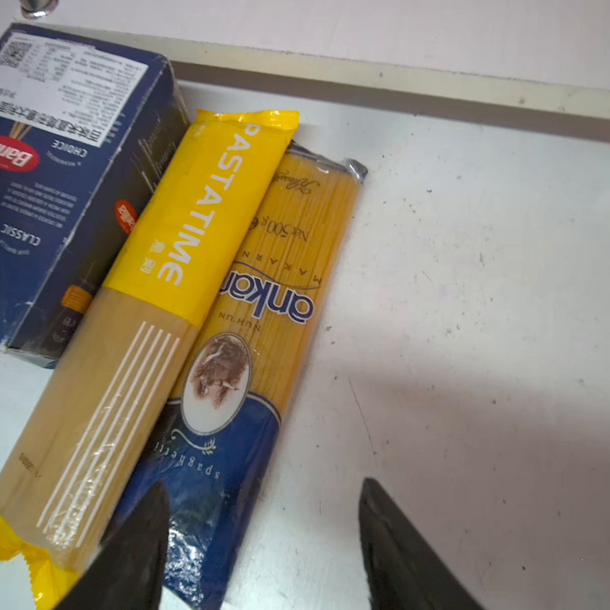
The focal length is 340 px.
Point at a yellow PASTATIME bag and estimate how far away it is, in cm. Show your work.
Pixel: (159, 295)
Endpoints: (84, 317), (181, 369)
Apparent size = √((181 - 84)² + (369 - 317)²) = 110 px
Real size ≈ 7.1 cm
Depth = focal length · real size / apparent size = 340 · 7.1 / 110 = 21.9 cm
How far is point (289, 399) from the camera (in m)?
0.207
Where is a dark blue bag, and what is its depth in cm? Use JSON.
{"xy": [265, 295], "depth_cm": 21.9}
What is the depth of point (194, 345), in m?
0.214
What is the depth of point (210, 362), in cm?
20.7
